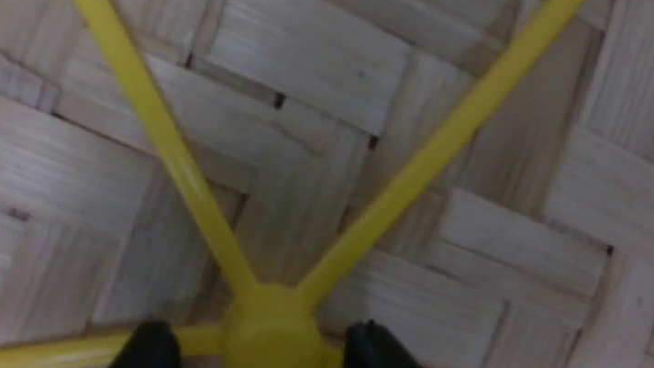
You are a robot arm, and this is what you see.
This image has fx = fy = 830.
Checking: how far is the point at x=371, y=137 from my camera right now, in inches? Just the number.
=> 4.9
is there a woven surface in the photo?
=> yes, there's a woven surface behind everything.
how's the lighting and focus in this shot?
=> rather dim and a bit soft
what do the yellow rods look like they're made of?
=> plastic
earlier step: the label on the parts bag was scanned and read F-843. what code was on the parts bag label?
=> F-843
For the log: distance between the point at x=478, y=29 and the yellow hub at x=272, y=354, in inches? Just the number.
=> 2.2
